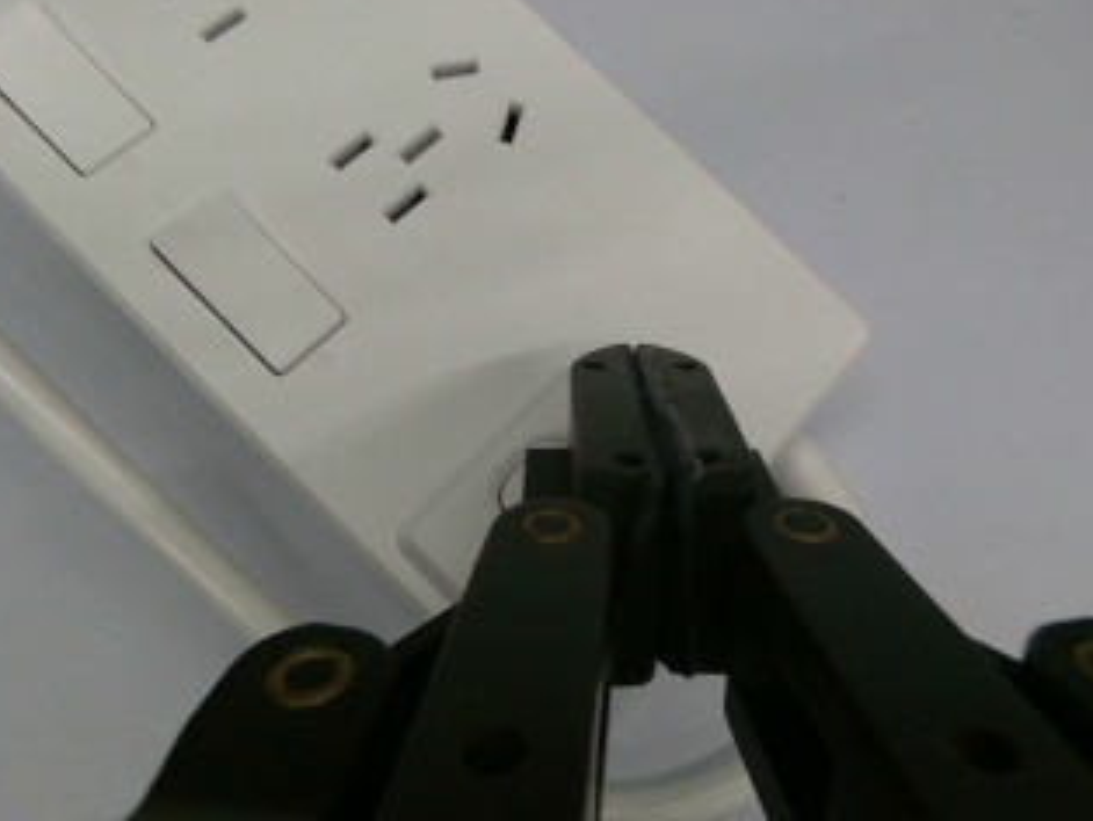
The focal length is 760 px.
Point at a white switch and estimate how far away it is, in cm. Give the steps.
Location: (19, 46)
Edges: (24, 118), (85, 56)
Size in pixels = sqrt((85 - 24)^2 + (118 - 56)^2) = 87 px
Physical size: about 1.4 cm
Depth = focal length * physical size / size in pixels = 760 * 1.4 / 87 = 12.2 cm
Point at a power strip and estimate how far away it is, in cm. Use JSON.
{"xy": [363, 193], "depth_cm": 12.2}
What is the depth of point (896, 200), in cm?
16.6
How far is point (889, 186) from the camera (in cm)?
16.7
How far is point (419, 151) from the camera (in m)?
0.125
